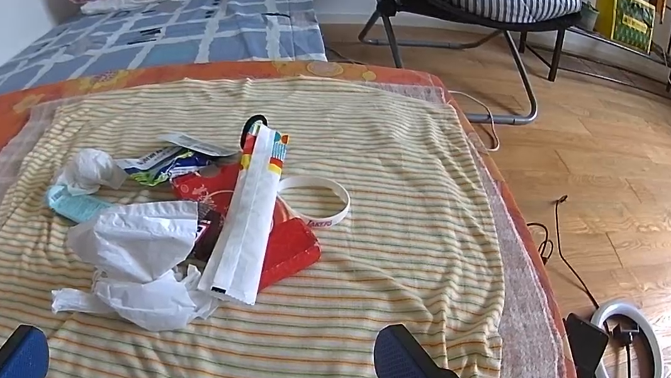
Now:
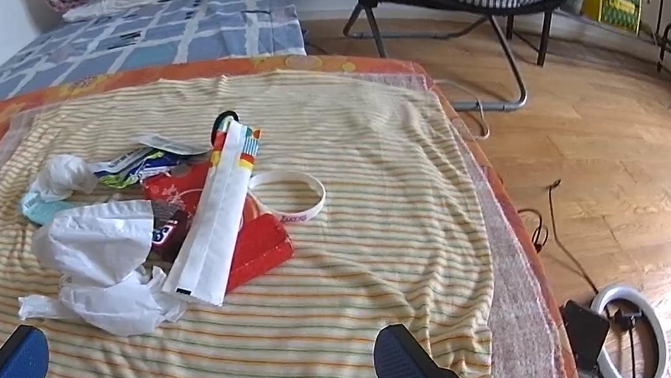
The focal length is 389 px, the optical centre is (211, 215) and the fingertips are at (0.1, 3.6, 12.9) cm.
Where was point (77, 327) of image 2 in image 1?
[108, 322]
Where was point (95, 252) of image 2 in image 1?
[138, 249]
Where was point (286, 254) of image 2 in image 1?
[314, 258]
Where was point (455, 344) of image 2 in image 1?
[468, 349]
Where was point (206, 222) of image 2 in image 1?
[238, 223]
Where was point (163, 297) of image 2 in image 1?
[198, 295]
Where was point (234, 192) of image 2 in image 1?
[265, 195]
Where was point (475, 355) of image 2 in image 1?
[487, 360]
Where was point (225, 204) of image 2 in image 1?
[256, 206]
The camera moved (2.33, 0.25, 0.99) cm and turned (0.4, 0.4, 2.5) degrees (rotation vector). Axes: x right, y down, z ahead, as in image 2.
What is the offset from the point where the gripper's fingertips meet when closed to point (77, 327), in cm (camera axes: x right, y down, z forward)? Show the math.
Match in image 1: (108, 322)
Lens distortion: too large to triangulate
Estimated depth: about 28.0 cm
Right of the camera: about -10.4 cm
Down from the camera: about 8.7 cm
From the fingertips = (right, down, depth) - fingertips = (-10.4, 8.7, 28.0) - (0.1, 3.6, 12.9) = (-10.5, 5.1, 15.1) cm
Would the fingertips close on that exact spot? no
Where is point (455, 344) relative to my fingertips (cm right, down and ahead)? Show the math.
Match in image 1: (468, 349)
Lens distortion: too large to triangulate
Estimated depth: about 21.2 cm
Right of the camera: about 16.4 cm
Down from the camera: about 8.7 cm
From the fingertips = (right, down, depth) - fingertips = (16.4, 8.7, 21.2) - (0.1, 3.6, 12.9) = (16.3, 5.1, 8.3) cm
Would the fingertips close on that exact spot? no
